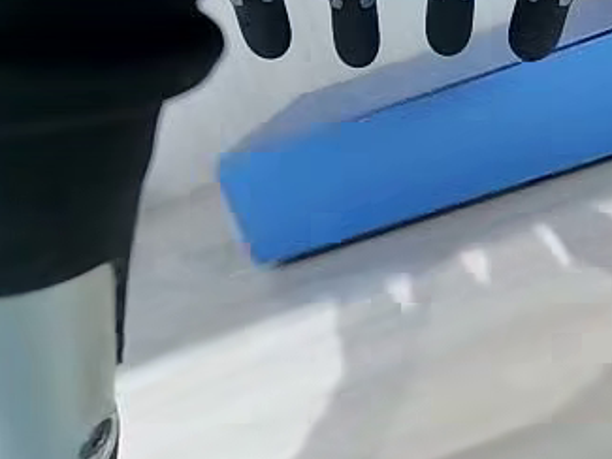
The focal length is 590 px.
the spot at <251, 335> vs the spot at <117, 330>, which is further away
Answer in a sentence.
The farther one is the spot at <251, 335>.
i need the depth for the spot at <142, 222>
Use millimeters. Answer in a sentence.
The depth is 381 millimetres.
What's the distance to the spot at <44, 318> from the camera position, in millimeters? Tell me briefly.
64 millimetres from the camera.
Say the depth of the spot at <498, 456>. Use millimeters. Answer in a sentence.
I'd say 112 millimetres.
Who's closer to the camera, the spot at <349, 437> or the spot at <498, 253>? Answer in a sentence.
The spot at <349, 437> is nearer the lens.
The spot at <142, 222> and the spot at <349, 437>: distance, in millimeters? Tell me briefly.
276 millimetres or so.
